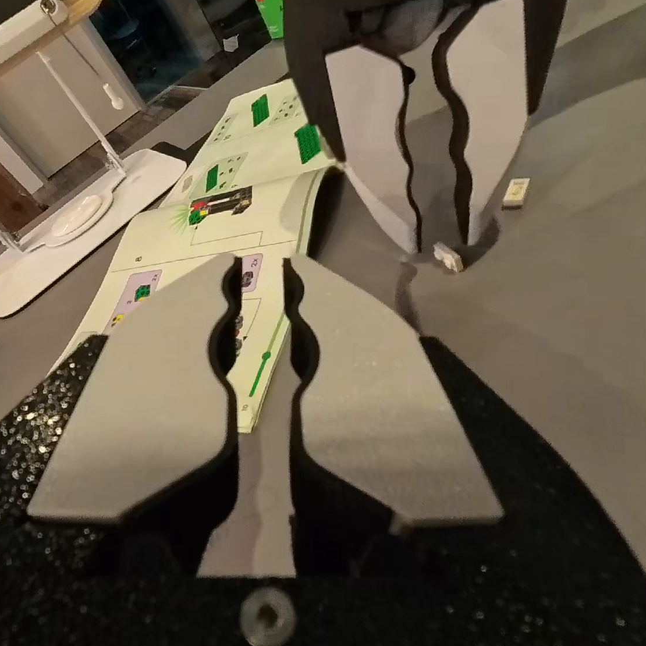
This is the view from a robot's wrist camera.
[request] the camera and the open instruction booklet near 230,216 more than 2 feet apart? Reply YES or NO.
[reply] NO
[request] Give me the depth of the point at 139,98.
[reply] Roughly 11.1 feet.
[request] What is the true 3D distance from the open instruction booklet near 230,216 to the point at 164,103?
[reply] About 11.9 feet, straight-line.
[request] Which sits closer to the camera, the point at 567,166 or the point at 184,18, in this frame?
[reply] Pretty sure it's the point at 567,166.
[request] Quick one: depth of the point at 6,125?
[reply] Roughly 9.8 feet.
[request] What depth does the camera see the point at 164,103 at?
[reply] 10.9 feet, roughly.
